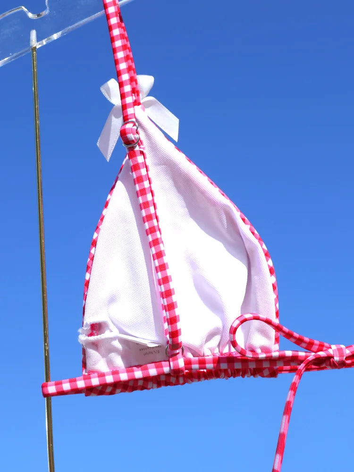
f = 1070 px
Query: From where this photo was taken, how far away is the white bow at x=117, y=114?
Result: The depth is 86.4 centimeters.
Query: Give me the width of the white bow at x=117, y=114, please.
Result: Around 4.8 centimeters across.
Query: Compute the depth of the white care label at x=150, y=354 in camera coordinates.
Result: 82.0 centimeters.
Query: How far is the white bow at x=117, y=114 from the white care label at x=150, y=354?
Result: I'd say 19.6 centimeters.
